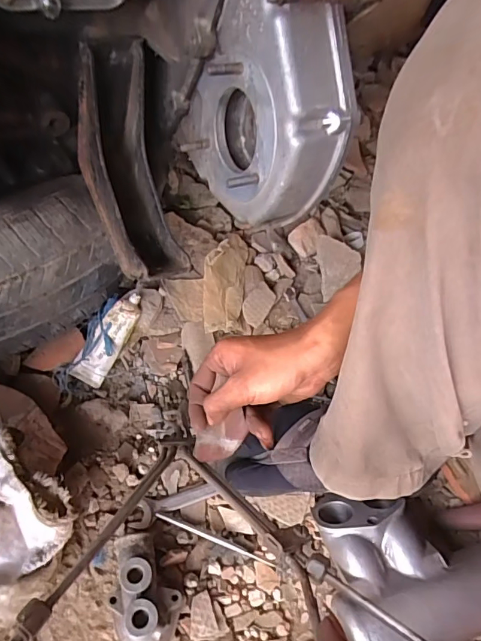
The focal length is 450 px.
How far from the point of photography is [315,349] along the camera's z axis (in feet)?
1.177

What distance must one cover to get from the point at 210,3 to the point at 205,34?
0.020 meters

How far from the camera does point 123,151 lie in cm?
49.0

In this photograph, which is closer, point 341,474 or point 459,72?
point 459,72

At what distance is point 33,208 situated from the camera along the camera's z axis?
45.3 cm

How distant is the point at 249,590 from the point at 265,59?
501 millimetres

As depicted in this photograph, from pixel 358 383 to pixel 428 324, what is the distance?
0.074 metres

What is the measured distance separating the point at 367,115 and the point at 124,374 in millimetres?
644

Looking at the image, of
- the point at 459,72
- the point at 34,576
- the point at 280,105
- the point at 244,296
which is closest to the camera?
the point at 459,72

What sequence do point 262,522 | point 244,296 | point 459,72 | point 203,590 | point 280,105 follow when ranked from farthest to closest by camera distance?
point 244,296, point 203,590, point 280,105, point 262,522, point 459,72

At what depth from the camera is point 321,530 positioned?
0.468 meters

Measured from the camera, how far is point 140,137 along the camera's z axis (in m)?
0.469

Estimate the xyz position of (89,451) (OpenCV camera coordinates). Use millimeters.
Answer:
(-180, 157, 508)

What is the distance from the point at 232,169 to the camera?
436 millimetres

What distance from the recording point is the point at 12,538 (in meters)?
0.415

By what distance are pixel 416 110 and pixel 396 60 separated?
88.5 centimetres

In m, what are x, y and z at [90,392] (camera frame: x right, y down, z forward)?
(-0.188, 0.092, 0.542)

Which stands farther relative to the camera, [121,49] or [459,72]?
[121,49]

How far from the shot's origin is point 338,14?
356 millimetres

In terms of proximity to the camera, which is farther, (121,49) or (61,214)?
(61,214)

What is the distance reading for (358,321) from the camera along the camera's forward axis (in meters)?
0.258

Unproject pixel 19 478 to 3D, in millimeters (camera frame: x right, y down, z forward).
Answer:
(-212, 151, 401)

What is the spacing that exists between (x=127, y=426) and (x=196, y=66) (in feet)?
1.254
